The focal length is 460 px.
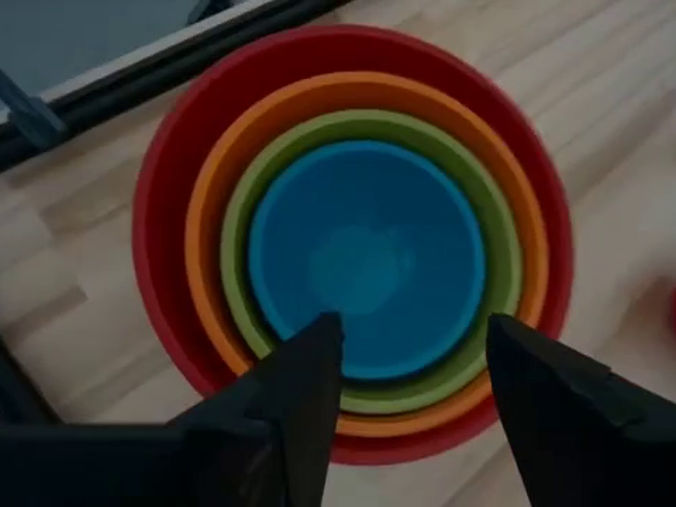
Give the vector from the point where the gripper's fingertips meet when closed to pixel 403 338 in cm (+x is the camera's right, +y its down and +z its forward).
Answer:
(2.5, 3.9, 20.3)

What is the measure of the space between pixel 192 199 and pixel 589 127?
0.397m

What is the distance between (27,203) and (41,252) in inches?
1.48

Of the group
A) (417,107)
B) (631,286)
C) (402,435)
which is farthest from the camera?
(631,286)

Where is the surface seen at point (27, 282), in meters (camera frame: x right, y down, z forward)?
(-0.212, 0.020, 0.332)

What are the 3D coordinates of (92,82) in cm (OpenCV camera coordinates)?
(-18.2, -12.8, 35.8)

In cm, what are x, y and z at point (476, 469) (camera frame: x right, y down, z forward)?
(11.0, 17.2, 35.1)

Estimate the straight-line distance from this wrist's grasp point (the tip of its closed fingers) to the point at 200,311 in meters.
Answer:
0.177

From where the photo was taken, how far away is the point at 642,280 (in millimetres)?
415

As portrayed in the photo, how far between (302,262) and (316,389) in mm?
258

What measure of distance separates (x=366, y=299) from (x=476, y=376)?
3.94 inches

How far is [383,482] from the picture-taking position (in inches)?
13.33

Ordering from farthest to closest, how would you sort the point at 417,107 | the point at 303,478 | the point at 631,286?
the point at 631,286 > the point at 417,107 > the point at 303,478

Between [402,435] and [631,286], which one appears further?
[631,286]

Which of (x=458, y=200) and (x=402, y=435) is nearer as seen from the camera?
(x=402, y=435)

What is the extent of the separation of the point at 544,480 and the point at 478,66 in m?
0.437

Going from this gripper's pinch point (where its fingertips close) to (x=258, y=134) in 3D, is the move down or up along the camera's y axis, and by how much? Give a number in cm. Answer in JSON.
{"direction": "up", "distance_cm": 9.4}

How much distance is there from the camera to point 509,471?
0.354 metres

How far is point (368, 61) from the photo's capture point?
0.304 metres

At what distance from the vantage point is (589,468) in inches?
2.43

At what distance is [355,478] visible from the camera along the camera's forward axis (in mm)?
336

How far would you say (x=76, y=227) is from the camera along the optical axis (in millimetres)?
345

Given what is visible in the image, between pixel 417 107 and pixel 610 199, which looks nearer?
pixel 417 107

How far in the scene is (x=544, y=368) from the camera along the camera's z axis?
0.074 metres

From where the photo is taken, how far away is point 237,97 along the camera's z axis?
0.952 feet

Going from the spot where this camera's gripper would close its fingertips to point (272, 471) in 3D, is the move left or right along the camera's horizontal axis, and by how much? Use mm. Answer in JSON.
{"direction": "left", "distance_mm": 29}

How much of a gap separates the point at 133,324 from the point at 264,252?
0.120 meters
